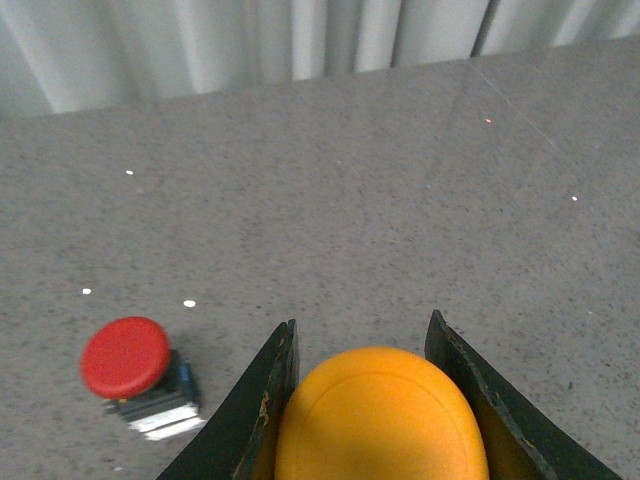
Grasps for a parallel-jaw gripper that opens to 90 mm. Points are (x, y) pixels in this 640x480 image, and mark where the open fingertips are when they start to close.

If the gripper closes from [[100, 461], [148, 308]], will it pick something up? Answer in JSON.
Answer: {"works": true}

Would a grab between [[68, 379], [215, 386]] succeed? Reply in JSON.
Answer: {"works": true}

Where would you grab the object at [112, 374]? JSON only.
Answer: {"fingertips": [[86, 422], [192, 336]]}

